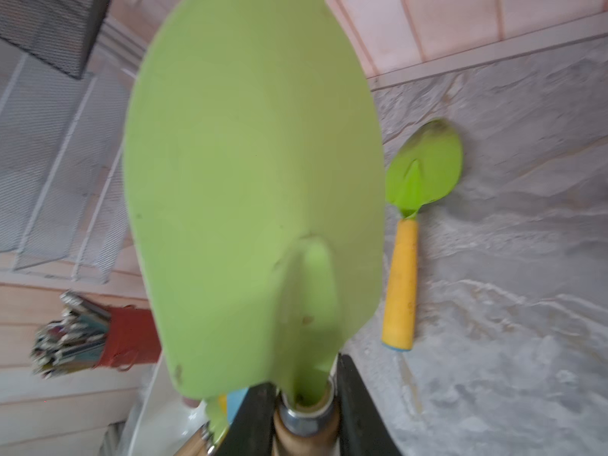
Q: Depth estimate for the spot at (201, 434), please. [metres] Digits only.
A: 0.339
Q: When you look at this photo, can you tell me which of the two, the spot at (522, 223) or the spot at (157, 381), is positioned farther away from the camera that took it?
A: spot at (157, 381)
Q: From where this photo was taken, how far away is the spot at (567, 439)? [metres] Digits only.
A: 0.147
Q: depth from camera for the spot at (403, 358)
[metres] Digits only.
A: 0.217
Q: Give the range difference of the spot at (447, 108) relative to the spot at (448, 395). [metres] Digits only.
A: 0.054
